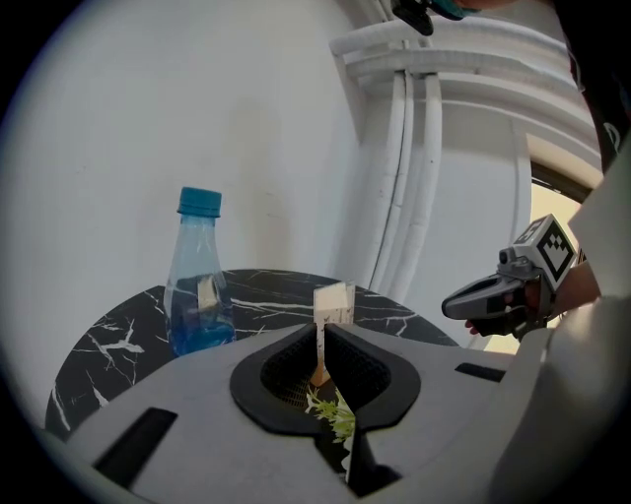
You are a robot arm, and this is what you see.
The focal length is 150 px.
(1) How far is the surface at [449, 283] from me, looking through this camera? No need to be exact.
Solution: 65 centimeters
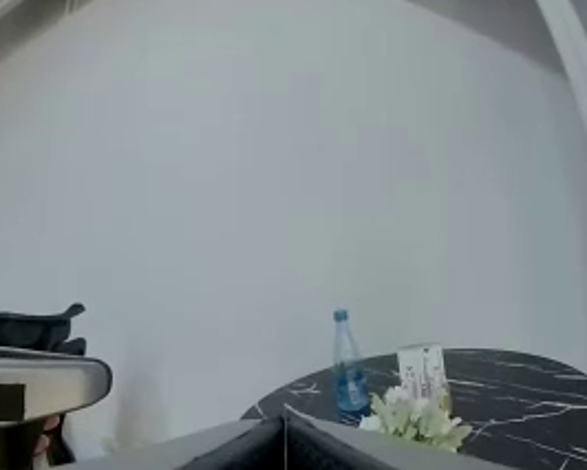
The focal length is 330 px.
(2) How far is the surface at [219, 329] from me, looking through this camera? No need to be exact.
Solution: 114 centimeters
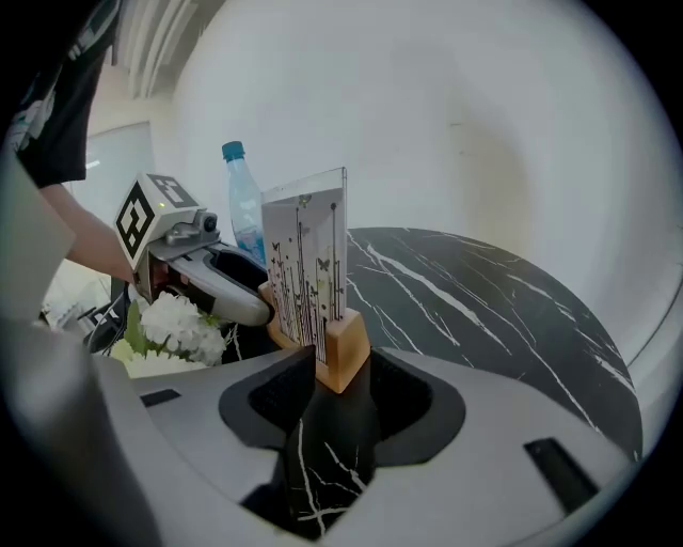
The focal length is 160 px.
(3) How far is the surface at [263, 249] from me, looking through this camera? No need to be exact.
Solution: 23 centimeters
